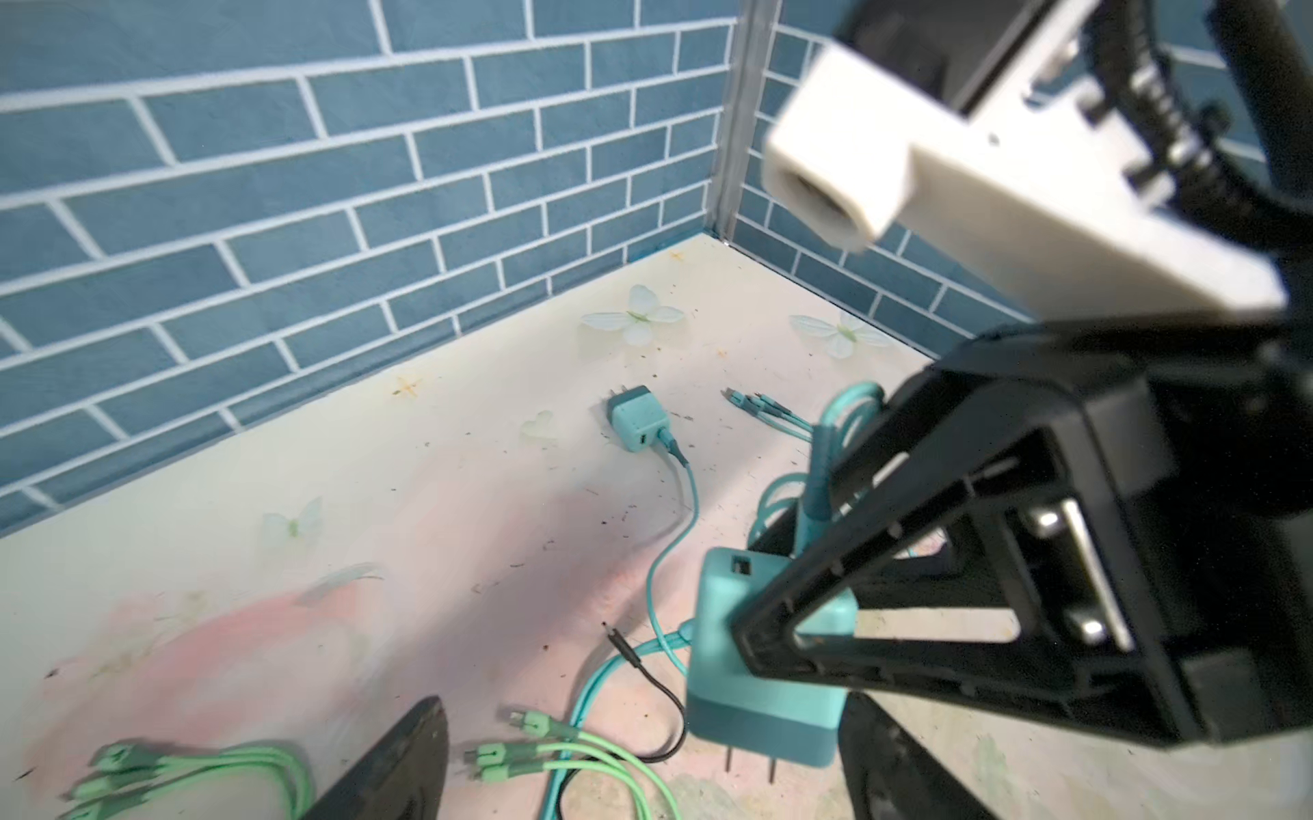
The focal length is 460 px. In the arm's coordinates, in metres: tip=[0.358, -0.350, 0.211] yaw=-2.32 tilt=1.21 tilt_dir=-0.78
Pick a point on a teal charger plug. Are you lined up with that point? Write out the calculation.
Teal charger plug: pixel (760, 682)
Going straight down, the gripper lands: below the image
Gap right in the image ≈ 0.034 m
Gap up in the image ≈ 0.013 m
Image right, in the arm's axes = (cos(yaw), sin(yaw)) = (cos(-2.32), sin(-2.32)) = (-0.681, -0.732)
Image up, in the arm's axes = (-sin(yaw), cos(yaw)) = (0.732, -0.681)
Move = gap right * image right + gap up * image up = 0.034 * (-0.681, -0.732) + 0.013 * (0.732, -0.681) = (-0.014, -0.034) m
Goal = tip + move = (0.358, -0.350) + (-0.014, -0.034) = (0.344, -0.384) m
Length of the move = sqrt((-0.014)^2 + (-0.034)^2) = 0.037 m
Lined up (within 0.02 m)? 0.037 >= 0.02, so no
